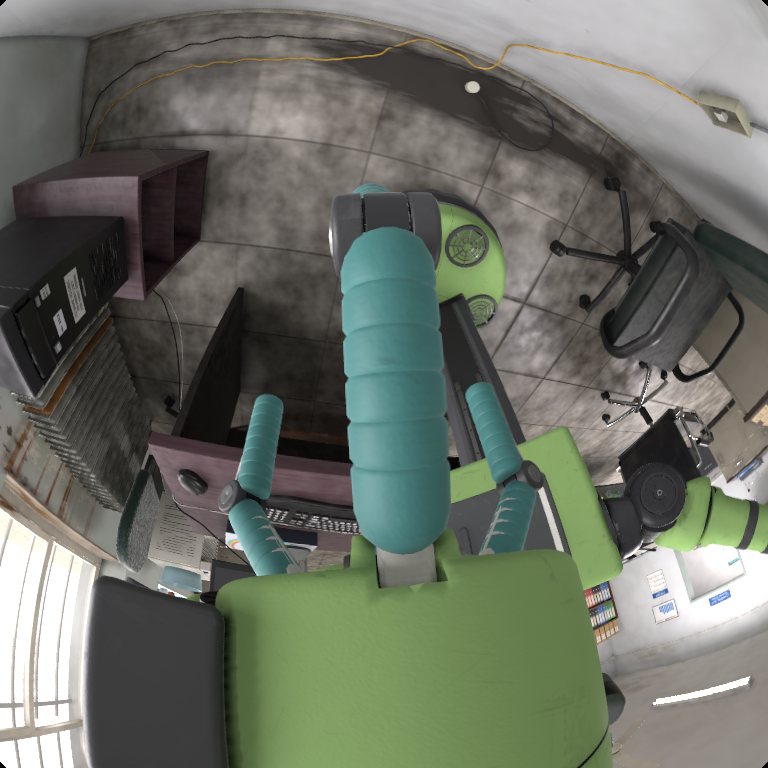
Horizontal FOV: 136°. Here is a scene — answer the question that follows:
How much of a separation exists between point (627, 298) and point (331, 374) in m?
1.27

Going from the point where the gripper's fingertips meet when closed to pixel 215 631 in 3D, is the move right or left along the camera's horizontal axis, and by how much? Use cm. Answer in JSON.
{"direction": "left", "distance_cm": 2.0}

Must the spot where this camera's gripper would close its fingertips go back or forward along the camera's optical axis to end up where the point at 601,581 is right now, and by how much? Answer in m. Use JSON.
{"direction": "forward", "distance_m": 0.137}

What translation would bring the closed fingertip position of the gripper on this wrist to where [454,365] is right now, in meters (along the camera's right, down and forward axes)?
(0.189, -0.034, 0.708)

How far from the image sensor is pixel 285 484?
2.410 ft

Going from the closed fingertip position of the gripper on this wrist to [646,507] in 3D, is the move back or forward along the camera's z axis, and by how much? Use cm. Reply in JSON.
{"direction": "forward", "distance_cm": 15.3}

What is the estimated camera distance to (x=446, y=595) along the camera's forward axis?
3.3 cm

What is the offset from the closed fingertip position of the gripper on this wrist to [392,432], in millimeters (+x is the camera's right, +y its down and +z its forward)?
(5, 21, -92)

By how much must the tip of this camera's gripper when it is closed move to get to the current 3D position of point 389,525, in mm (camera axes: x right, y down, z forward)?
(5, 32, -92)

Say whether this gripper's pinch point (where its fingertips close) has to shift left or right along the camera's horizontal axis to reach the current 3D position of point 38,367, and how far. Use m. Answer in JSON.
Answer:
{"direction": "left", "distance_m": 0.605}

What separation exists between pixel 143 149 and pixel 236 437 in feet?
4.09

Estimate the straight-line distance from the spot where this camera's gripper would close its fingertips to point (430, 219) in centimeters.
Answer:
8.9

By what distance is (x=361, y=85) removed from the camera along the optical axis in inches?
26.71

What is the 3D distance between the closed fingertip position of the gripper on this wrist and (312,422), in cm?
171.6

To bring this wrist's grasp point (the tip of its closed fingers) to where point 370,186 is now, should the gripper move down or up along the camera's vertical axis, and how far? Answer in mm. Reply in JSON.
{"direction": "up", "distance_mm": 39}

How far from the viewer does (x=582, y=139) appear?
779 millimetres

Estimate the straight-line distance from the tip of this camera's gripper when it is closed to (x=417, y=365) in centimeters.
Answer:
9.2

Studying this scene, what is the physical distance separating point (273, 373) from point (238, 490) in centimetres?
146.7

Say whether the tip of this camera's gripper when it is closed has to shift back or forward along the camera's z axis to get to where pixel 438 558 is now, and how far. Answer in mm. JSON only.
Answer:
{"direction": "back", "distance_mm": 89}

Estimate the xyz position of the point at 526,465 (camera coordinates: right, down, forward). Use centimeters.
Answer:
(5.7, 3.2, 11.8)
